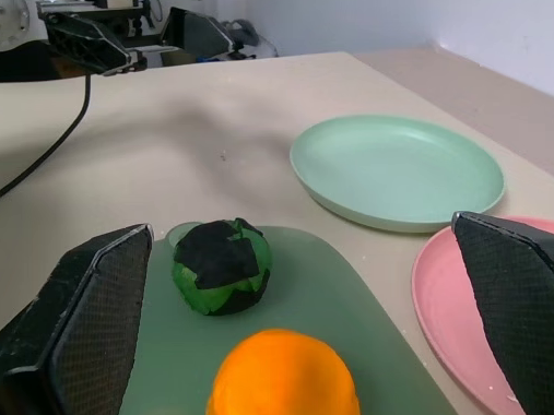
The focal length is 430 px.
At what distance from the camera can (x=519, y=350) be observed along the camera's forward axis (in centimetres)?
7.8

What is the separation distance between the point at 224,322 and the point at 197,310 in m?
0.019

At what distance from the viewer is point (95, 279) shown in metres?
0.069

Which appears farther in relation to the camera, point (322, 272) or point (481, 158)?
point (481, 158)

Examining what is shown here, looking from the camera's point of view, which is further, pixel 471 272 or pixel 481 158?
pixel 481 158

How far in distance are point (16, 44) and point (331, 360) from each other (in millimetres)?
309

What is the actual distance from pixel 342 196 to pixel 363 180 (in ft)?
0.123

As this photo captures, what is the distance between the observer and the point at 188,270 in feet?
0.833

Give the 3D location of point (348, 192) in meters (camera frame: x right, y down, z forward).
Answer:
(0.065, -0.014, 0.401)

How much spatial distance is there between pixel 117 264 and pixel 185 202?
1.003 ft

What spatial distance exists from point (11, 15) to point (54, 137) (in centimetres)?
19.9

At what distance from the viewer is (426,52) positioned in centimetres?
81.6

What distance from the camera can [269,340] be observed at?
0.655 feet

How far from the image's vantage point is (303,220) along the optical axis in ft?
1.207

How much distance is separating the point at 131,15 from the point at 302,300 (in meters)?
0.221

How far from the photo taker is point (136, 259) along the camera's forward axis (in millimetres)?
89

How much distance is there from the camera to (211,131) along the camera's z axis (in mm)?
503

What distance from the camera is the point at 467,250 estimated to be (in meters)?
0.097

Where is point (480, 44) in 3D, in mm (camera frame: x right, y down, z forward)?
(329, -265, 708)

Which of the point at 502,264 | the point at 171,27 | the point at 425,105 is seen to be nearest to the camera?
the point at 502,264

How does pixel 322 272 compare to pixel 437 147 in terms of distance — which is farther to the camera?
pixel 437 147

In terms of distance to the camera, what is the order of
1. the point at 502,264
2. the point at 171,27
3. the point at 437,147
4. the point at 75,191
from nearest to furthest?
the point at 502,264
the point at 171,27
the point at 75,191
the point at 437,147

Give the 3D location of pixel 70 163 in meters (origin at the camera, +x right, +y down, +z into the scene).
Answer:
(-0.211, -0.045, 0.430)
